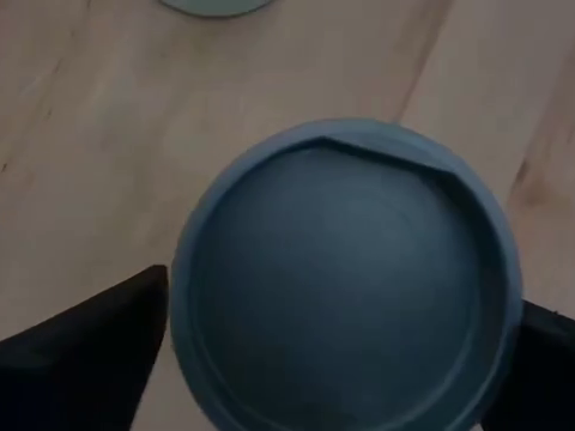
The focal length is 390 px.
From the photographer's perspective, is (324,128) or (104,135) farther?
(104,135)

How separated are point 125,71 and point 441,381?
117 millimetres

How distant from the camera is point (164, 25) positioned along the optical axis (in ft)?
0.386

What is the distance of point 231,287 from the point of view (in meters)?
0.070

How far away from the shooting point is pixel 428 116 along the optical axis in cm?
13.5

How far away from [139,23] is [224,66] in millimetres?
28

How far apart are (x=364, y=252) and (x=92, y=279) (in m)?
0.086

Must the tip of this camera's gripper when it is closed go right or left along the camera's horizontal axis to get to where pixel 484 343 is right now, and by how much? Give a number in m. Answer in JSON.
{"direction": "right", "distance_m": 0.032}

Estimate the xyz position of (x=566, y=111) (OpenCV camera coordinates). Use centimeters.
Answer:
(10.1, -3.7, 14.4)

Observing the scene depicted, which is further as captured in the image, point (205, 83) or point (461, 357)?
point (205, 83)

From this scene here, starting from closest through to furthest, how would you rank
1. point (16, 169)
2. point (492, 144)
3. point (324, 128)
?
point (324, 128)
point (16, 169)
point (492, 144)

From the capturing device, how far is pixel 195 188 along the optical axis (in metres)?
0.120

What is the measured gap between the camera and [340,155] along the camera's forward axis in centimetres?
7.2

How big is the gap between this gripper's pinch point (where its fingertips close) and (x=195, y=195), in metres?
0.044

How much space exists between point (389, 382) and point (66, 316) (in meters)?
0.062

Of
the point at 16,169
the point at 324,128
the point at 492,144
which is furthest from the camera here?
the point at 492,144

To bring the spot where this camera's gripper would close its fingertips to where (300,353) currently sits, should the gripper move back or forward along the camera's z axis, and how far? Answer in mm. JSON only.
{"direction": "back", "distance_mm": 39}

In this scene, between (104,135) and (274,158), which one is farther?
(104,135)

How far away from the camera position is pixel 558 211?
14.5cm

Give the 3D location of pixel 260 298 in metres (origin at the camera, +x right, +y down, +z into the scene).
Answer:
(-0.005, 0.015, 0.070)

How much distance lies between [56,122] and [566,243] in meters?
0.178

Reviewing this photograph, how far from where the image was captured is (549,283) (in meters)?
0.145

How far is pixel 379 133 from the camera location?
6.9cm

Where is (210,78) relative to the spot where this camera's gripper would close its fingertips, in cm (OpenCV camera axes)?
(-2.9, -6.3, 1.1)

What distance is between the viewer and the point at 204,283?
0.070m

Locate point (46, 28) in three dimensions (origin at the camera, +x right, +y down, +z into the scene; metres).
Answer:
(-0.072, -0.056, 0.111)

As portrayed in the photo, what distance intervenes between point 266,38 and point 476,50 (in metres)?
0.074
